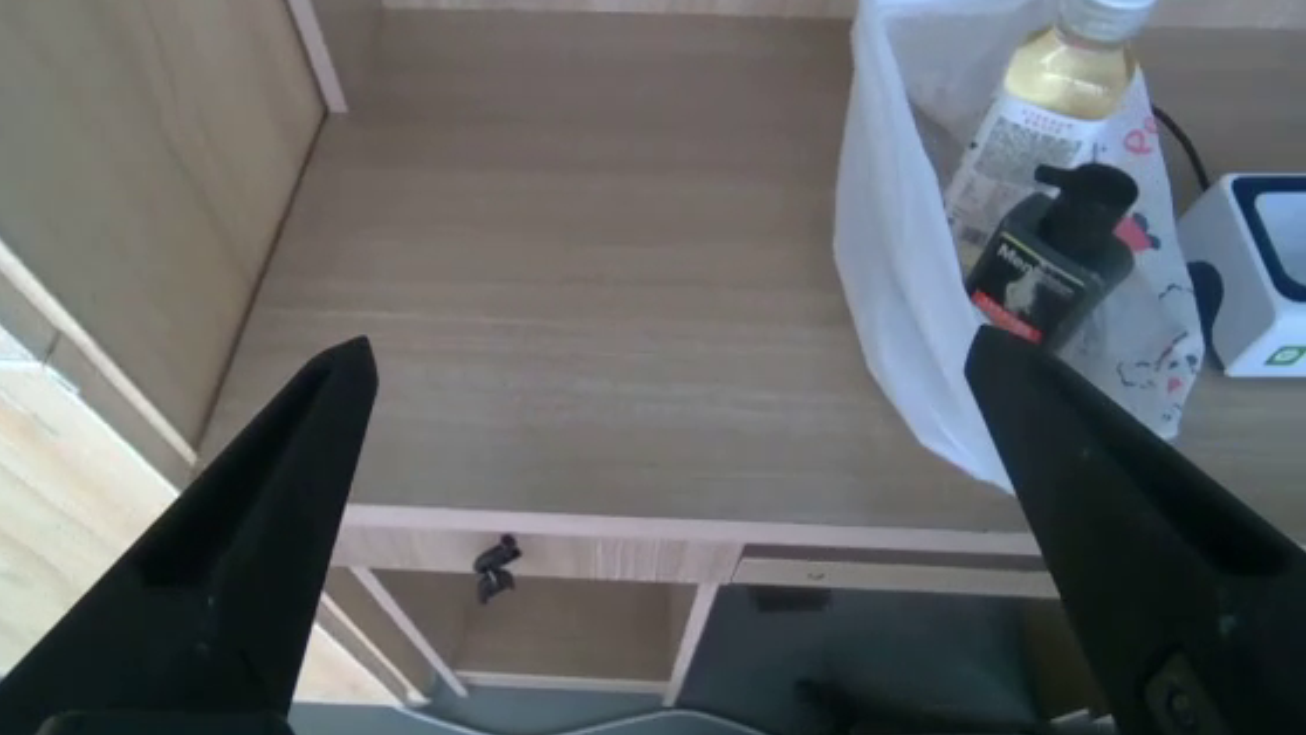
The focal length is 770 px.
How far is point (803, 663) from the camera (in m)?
1.08
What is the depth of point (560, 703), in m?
1.05
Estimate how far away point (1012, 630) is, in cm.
111.0
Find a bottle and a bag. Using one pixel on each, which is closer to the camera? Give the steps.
Bottle: pixel (1073, 69), depth ≈ 40.6 cm
Bag: pixel (953, 10), depth ≈ 50.9 cm
Comparison: 40.6 < 50.9
Closer: bottle
